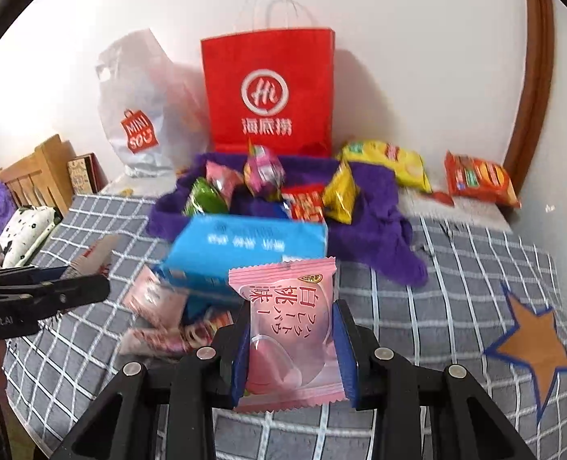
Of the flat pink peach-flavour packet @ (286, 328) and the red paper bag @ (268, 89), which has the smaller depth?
The flat pink peach-flavour packet.
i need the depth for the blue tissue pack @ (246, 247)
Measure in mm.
Roughly 232 mm.
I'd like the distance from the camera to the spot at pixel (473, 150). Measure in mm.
Roughly 440 mm.
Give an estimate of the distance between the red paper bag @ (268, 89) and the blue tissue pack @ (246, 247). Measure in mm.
Roughly 296 mm.
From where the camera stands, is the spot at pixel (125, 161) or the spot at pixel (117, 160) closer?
The spot at pixel (125, 161).
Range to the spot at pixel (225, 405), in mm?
Roughly 62 mm.
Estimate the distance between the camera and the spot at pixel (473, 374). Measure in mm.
Roughly 158 mm.
